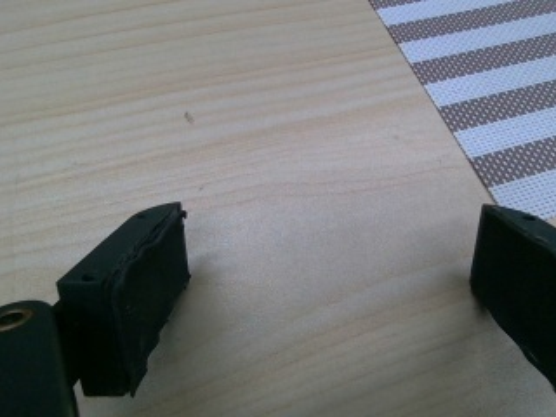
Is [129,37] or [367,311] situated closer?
[367,311]

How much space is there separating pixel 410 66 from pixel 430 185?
53 millimetres

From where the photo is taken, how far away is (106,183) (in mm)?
121

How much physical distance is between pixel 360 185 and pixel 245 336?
0.056 metres

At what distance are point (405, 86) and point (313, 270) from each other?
0.078 meters

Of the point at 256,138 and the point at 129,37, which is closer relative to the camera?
the point at 256,138

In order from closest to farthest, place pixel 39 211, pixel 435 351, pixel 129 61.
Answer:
pixel 435 351
pixel 39 211
pixel 129 61

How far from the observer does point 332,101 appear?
5.24 inches

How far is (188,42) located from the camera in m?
0.151

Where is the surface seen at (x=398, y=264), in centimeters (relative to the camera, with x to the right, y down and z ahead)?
(3.4, 1.6, 10.4)

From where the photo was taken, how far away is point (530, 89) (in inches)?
5.18

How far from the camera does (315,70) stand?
0.141 meters

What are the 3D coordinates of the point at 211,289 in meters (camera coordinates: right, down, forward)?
(-0.018, 0.022, 0.103)

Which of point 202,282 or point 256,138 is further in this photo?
point 256,138

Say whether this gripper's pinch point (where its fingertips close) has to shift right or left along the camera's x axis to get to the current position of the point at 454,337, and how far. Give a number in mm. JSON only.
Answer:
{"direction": "right", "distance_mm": 29}

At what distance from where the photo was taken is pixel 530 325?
69 millimetres

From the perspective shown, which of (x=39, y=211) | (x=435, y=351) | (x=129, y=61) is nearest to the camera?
(x=435, y=351)

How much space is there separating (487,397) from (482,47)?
12.6 centimetres

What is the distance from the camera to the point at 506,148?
0.393ft

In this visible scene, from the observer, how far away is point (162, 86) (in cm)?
14.0

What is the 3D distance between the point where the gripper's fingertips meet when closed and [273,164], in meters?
0.029

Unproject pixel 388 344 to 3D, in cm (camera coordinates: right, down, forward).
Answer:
(2.8, 3.5, 9.4)

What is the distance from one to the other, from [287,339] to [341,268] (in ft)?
0.079

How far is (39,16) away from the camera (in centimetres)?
16.3

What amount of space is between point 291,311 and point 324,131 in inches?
2.41

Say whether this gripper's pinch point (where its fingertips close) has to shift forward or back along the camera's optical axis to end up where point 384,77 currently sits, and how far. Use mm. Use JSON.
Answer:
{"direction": "forward", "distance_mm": 25}

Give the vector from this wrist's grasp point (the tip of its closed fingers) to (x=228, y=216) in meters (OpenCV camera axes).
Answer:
(-0.031, -0.005, 0.001)
